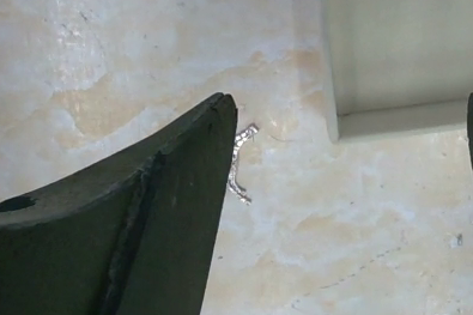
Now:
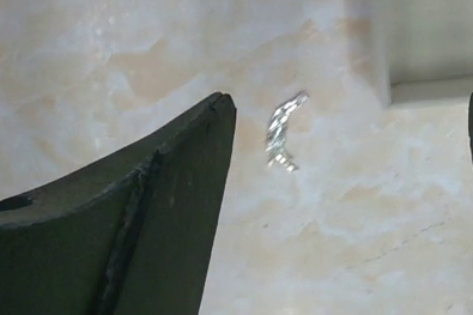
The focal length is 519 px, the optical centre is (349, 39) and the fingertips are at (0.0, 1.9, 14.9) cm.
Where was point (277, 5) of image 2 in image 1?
[223, 38]
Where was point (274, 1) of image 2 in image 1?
[221, 34]
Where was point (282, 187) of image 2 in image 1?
[234, 218]
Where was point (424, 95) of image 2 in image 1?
[374, 124]
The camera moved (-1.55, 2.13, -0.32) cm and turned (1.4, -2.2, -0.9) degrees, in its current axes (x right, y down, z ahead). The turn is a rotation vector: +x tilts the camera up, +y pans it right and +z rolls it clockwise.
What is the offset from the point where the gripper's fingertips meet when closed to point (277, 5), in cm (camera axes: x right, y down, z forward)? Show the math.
Match in image 1: (223, 38)
Lens distortion: small
With the camera's turn undone = (223, 38) rotated by (-1.4, 2.2, 0.9) degrees = (244, 49)
Shift in y = 49 − 5 = 44 px
Pixels from centre = 49 − 39 = 10 px
Depth = (focal length × move down − pixels from centre × move ahead) / shift = (519 × 2.13 − 10 × (-0.32)) / 44 = (1105.47 − (-3.2)) / 44 = 1108.67 / 44 = 25.2 cm
Right of the camera = (x − centre x) × depth / focal length = (277 − 349) × 25.2 / 519 = -3.5 cm
Down from the camera = (y − centre y) × depth / focal length = (5 − 39) × 25.2 / 519 = -1.7 cm
From the fingertips = (right, down, depth) − fingertips = (-3.5, -1.7, 25.2) − (0.0, 1.9, 14.9) = (-3.5, -3.6, 10.3) cm
Would closing now pinch that exact spot? no
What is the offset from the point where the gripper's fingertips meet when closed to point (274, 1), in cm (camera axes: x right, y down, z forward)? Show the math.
Match in image 1: (221, 34)
Lens distortion: small
With the camera's turn undone = (221, 34) rotated by (-1.4, 2.2, 0.9) degrees = (242, 45)
Shift in y = 45 − 1 = 44 px
Pixels from centre = 45 − 39 = 6 px
Depth = (focal length × move down − pixels from centre × move ahead) / shift = (519 × 2.13 − 6 × (-0.32)) / 44 = (1105.47 − (-1.92)) / 44 = 1107.39 / 44 = 25.2 cm
Right of the camera = (x − centre x) × depth / focal length = (274 − 349) × 25.2 / 519 = -3.6 cm
Down from the camera = (y − centre y) × depth / focal length = (1 − 39) × 25.2 / 519 = -1.8 cm
From the fingertips = (right, down, depth) − fingertips = (-3.6, -1.8, 25.2) − (0.0, 1.9, 14.9) = (-3.6, -3.7, 10.3) cm
Would closing now pinch that exact spot? no
